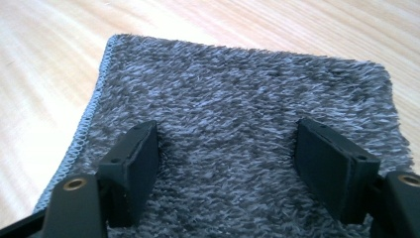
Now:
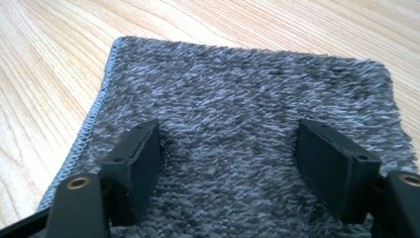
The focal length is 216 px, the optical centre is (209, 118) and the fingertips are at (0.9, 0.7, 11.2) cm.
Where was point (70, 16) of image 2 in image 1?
[43, 16]
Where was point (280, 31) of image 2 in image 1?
[264, 32]
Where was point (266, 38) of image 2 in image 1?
[249, 39]
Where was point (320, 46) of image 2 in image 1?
[304, 48]
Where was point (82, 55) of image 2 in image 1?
[55, 59]
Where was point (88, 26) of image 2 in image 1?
[64, 26]
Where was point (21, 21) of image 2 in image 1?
out of view
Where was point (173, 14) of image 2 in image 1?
[153, 13]
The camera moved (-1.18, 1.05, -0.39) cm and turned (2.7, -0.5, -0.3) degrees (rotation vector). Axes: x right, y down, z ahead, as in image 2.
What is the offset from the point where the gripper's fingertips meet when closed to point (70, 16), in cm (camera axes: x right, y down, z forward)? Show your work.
Same point in image 1: (43, 16)
Lens distortion: small
Without the rotation = (43, 16) rotated by (-2.7, 0.5, 0.3) degrees = (50, 28)
Shift in x = 50 − 70 = -20 px
Pixels from centre = 50 − 209 = -159 px
Depth = (focal length × move right − pixels from centre × move ahead) / shift = (216 × (-1.18) − (-159) × (-0.39)) / (-20) = (-254.88 − 62.01) / (-20) = -316.89 / (-20) = 15.8 cm
Right of the camera ≈ -10.3 cm
Down from the camera ≈ -7.6 cm
From the fingertips = (right, down, depth) − fingertips = (-10.3, -7.6, 15.8) − (0.9, 0.7, 11.2) = (-11.2, -8.3, 4.6) cm
Would closing now pinch that exact spot? no
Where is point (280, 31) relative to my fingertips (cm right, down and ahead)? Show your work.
Same point in image 1: (264, 32)
Lens distortion: small
Without the rotation = (264, 32) rotated by (-2.7, 0.5, 0.3) degrees = (265, 44)
Shift in x = 265 − 280 = -15 px
Pixels from centre = 265 − 209 = 56 px
Depth = (focal length × move right − pixels from centre × move ahead) / shift = (216 × (-1.18) − 56 × (-0.39)) / (-15) = (-254.88 − (-21.84)) / (-15) = -233.04 / (-15) = 15.5 cm
Right of the camera = (x − centre x) × depth / focal length = (280 − 209) × 15.5 / 216 = 5.1 cm
Down from the camera = (y − centre y) × depth / focal length = (31 − 118) × 15.5 / 216 = -6.2 cm
From the fingertips = (right, down, depth) − fingertips = (5.1, -6.2, 15.5) − (0.9, 0.7, 11.2) = (4.2, -6.9, 4.3) cm
Would closing now pinch that exact spot? no
